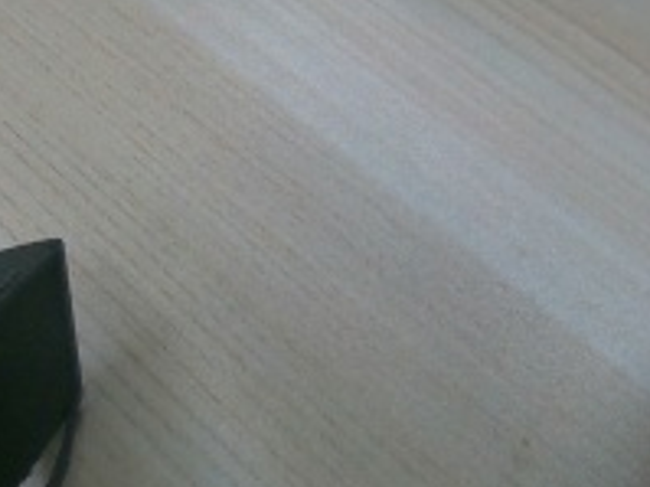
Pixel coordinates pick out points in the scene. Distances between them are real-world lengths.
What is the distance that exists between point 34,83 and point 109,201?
2.8 centimetres

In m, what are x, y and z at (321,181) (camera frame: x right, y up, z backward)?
(0.000, 0.010, -0.112)

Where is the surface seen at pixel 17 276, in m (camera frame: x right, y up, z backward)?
(-0.031, -0.003, -0.072)

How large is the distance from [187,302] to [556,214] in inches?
2.25

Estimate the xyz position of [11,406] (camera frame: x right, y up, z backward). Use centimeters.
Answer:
(-3.2, -1.6, -7.4)

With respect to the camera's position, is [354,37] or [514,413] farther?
[354,37]

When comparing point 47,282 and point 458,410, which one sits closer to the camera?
point 47,282

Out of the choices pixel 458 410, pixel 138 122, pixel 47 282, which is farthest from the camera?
pixel 138 122

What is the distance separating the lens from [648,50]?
0.398 ft

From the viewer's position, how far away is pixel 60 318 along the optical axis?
8.0 centimetres

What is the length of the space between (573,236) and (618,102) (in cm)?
2.8

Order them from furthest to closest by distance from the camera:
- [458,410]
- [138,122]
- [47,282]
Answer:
[138,122] > [458,410] > [47,282]

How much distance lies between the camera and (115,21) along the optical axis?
12.7cm

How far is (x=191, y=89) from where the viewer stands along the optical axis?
0.12 m

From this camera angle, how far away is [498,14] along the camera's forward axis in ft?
0.41

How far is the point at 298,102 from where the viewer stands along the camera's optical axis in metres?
0.12

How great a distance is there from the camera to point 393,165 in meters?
0.11

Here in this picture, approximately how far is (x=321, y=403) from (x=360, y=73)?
5.6 cm

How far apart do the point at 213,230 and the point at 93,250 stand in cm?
1.8

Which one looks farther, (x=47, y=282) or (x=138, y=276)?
(x=138, y=276)

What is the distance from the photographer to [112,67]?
0.402 ft

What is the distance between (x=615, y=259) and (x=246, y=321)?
55 mm

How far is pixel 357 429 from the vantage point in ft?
0.31
